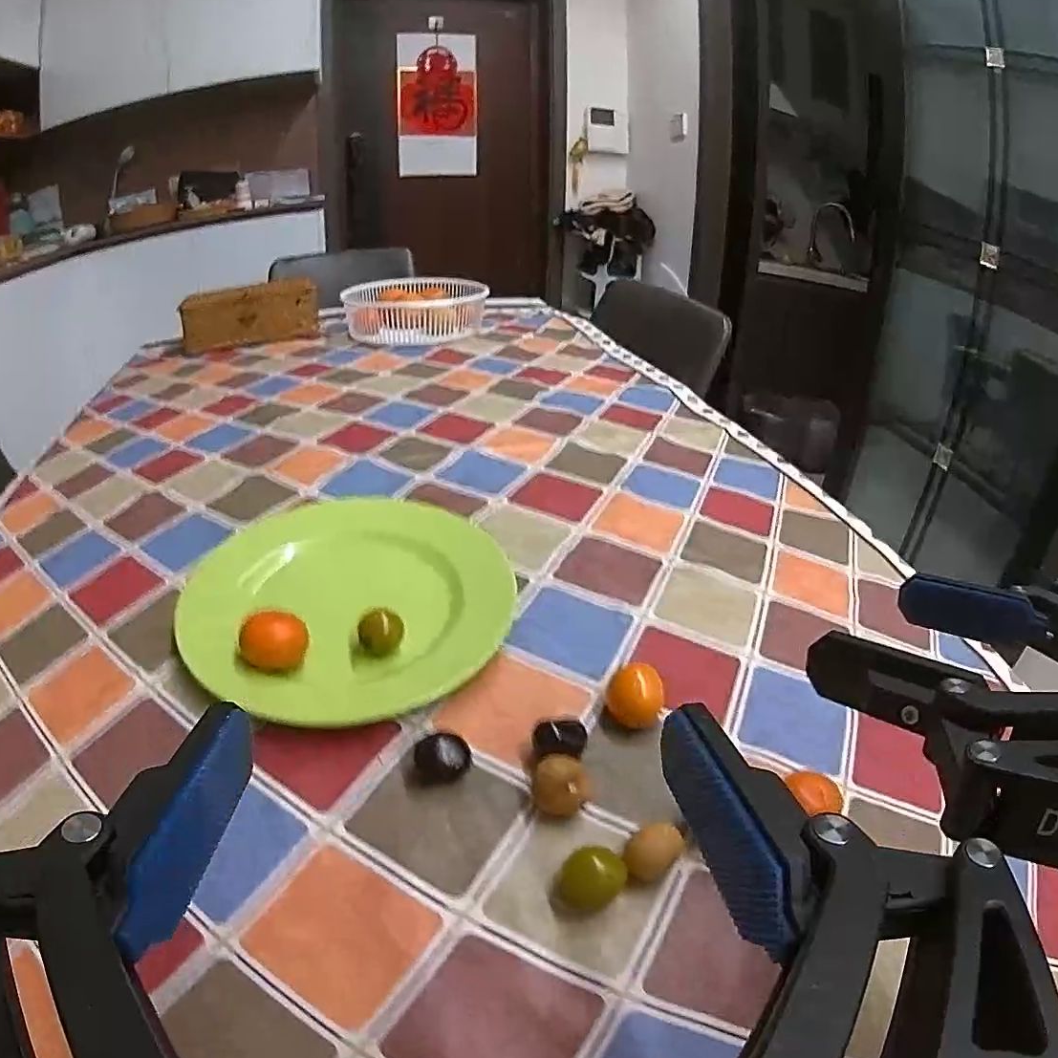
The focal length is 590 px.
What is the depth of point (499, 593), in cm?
36.6
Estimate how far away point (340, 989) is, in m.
0.184
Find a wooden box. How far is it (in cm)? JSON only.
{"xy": [269, 309], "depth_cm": 94.3}
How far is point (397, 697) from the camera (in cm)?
29.7
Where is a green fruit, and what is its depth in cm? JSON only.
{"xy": [593, 874], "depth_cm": 21.0}
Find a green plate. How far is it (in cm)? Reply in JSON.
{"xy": [328, 563], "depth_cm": 41.4}
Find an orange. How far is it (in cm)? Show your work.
Location: (274, 641)
Edge pixels: (273, 610), (273, 672)
Span in the image = 672 - 610 = 62 px
Physical span: about 3.5 cm
Distance from the camera = focal length * physical span / span in the image = 590 * 3.5 / 62 = 33.3 cm
